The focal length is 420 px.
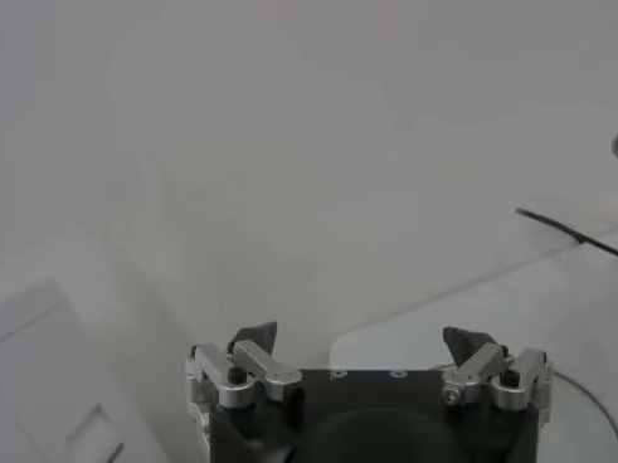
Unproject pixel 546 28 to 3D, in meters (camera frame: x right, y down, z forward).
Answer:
(0.339, -0.289, 0.562)

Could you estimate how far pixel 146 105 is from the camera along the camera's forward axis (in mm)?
621

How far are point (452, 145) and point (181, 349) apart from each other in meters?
0.57

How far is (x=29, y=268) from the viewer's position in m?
0.71

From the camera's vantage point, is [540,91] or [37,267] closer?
[540,91]

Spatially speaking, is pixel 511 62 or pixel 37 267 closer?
pixel 511 62

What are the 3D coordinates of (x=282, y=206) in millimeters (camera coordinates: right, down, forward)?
(-40, -38, 657)

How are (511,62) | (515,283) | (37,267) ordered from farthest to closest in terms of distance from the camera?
(37,267)
(515,283)
(511,62)

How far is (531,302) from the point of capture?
575 millimetres

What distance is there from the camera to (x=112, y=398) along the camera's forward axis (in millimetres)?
626

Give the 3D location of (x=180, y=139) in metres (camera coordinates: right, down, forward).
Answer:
(-0.190, -0.138, 0.633)

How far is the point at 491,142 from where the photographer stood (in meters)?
0.61

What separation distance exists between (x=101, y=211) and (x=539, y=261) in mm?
714

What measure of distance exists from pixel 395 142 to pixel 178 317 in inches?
18.36

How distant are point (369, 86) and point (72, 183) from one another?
477 mm

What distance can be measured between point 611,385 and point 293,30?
0.58 m

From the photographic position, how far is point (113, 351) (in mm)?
755

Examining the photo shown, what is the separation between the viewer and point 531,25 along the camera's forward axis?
1.843ft

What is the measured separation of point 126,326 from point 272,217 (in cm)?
32.8

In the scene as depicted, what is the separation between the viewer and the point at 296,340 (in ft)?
2.40

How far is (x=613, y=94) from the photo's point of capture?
584mm

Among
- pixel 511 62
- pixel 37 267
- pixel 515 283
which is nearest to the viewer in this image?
pixel 511 62
